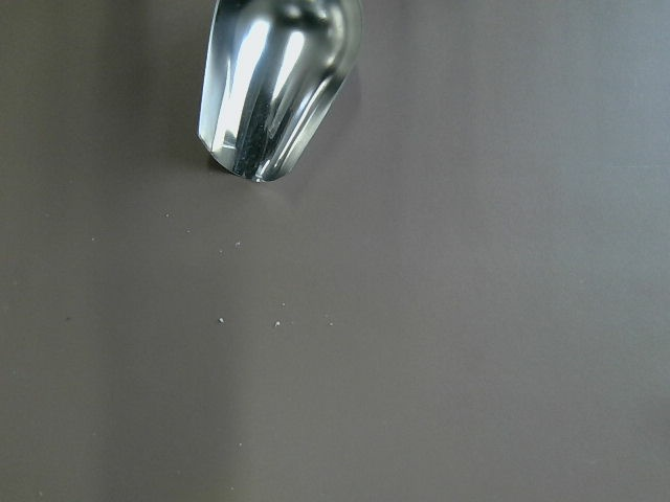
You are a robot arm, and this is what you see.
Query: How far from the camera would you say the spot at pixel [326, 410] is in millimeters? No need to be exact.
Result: 343 millimetres
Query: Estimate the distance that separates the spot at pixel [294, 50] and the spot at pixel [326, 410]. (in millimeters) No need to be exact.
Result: 250 millimetres
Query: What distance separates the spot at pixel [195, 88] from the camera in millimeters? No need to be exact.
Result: 350 millimetres
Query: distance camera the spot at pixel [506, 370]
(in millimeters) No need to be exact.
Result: 348 millimetres
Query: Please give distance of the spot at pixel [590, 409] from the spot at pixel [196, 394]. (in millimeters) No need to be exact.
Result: 283 millimetres
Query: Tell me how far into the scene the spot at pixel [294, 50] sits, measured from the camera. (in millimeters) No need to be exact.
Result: 328 millimetres
